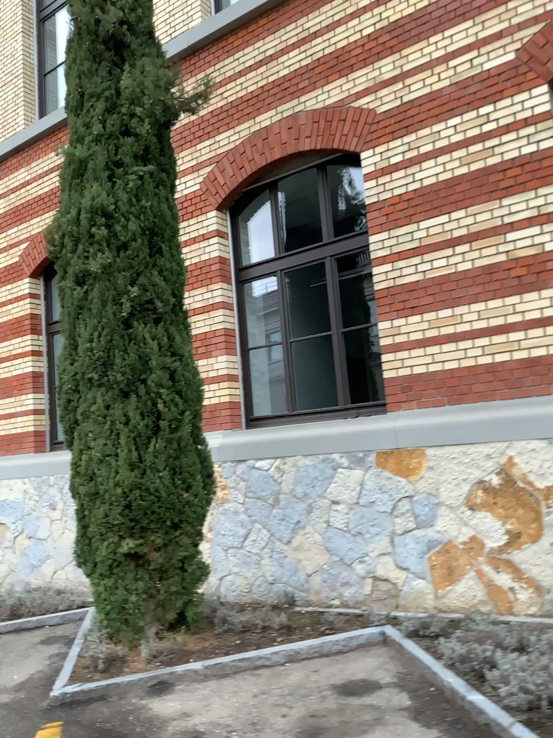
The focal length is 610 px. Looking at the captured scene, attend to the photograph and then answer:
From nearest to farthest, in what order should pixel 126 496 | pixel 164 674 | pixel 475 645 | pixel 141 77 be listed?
1. pixel 475 645
2. pixel 164 674
3. pixel 126 496
4. pixel 141 77

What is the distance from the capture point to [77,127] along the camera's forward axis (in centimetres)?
488

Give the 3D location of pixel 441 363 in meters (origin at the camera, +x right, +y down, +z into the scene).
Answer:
(1.35, 0.02, 4.98)

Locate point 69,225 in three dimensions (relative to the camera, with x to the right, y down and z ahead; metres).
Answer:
(-1.58, -1.04, 4.69)

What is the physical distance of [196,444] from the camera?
477cm

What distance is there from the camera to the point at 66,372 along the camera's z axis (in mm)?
4777

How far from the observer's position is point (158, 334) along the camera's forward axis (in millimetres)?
4598

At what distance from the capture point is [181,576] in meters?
4.65

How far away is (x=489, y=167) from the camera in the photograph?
481cm

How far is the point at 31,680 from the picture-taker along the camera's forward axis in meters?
4.31

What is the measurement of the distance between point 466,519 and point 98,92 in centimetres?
436

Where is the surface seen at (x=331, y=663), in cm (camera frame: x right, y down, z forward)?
(37, 199, 402)

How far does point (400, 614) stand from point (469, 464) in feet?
4.00

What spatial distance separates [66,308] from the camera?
4.73 m

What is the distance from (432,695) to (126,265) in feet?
11.4

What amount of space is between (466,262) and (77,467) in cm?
343

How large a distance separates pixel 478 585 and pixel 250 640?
1.72 meters

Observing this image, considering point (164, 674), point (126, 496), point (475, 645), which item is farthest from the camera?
point (126, 496)

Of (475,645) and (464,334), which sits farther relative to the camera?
(464,334)

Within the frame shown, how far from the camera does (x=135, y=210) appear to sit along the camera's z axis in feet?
15.5

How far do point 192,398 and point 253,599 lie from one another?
172 cm

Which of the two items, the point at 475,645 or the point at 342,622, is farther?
the point at 342,622
